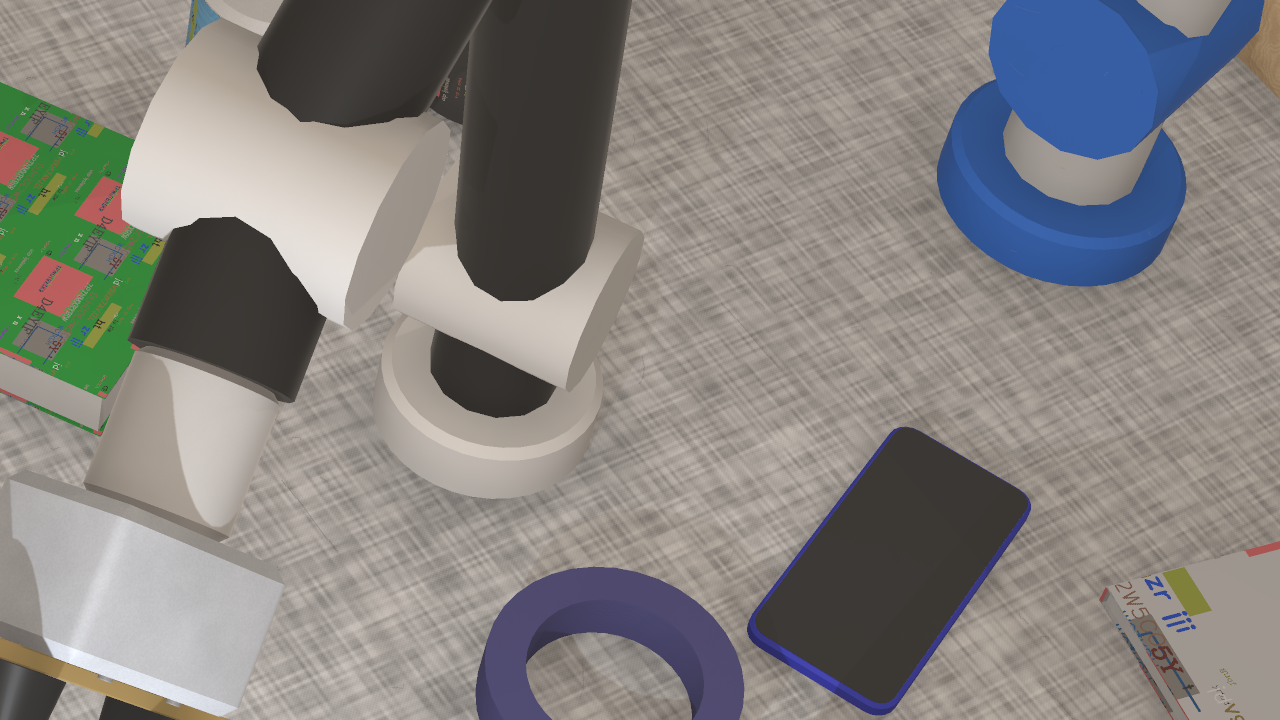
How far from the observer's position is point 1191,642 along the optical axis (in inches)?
58.09

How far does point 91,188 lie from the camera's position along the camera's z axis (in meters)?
1.50

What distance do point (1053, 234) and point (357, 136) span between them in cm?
60.7

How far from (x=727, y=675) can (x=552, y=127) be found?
0.885ft

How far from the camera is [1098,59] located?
152.3cm

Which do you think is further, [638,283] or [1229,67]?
[1229,67]

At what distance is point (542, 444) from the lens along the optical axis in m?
1.44

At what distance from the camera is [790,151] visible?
5.394 feet

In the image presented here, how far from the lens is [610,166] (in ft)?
5.29

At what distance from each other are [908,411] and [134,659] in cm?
58.2

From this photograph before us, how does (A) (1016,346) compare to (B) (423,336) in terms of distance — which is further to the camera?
(A) (1016,346)

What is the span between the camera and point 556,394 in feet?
4.80

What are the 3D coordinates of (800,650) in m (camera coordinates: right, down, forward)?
(0.069, 0.126, 1.432)

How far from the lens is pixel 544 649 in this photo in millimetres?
1415

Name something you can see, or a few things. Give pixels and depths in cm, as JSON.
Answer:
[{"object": "phone", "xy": [889, 570], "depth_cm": 147.1}]

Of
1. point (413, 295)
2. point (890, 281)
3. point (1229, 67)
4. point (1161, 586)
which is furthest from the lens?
point (1229, 67)

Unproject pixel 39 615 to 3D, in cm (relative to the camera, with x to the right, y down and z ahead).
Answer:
(-18.8, 8.0, 103.5)

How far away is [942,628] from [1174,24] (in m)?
0.30
